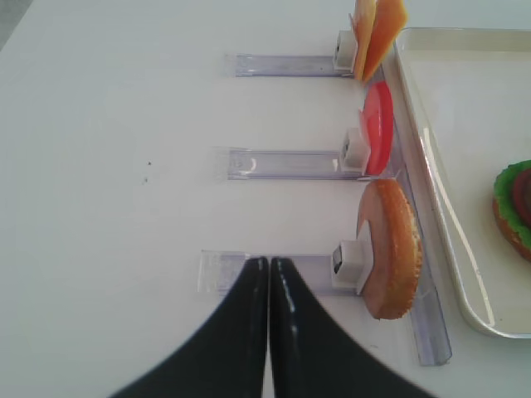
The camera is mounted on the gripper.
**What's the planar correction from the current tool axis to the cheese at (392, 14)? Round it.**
Right by 12 cm, then up by 8 cm.

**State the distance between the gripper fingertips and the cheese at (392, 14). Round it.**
Roughly 36 cm.

